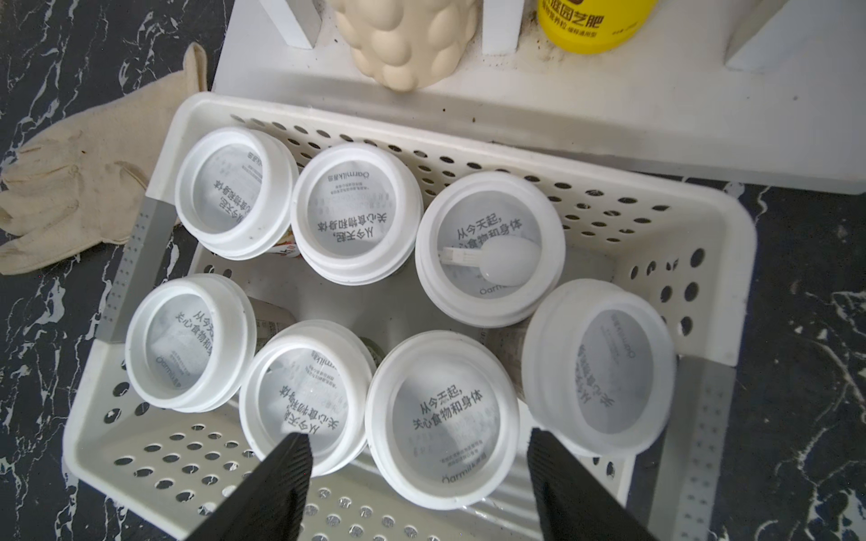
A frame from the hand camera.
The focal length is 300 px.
Prompt: How far apart are the jaw tips and the yellow bottle? Give it in cm.
Response: 23.3cm

Prompt: sideways move needed to align with the yogurt jar @ <443, 418>? Give it in cm.
Response: right by 1.0cm

Prompt: if the hand moves 7cm straight ahead, does it still fall short of the yogurt jar @ <443, 418>
(yes/no)
Response: no

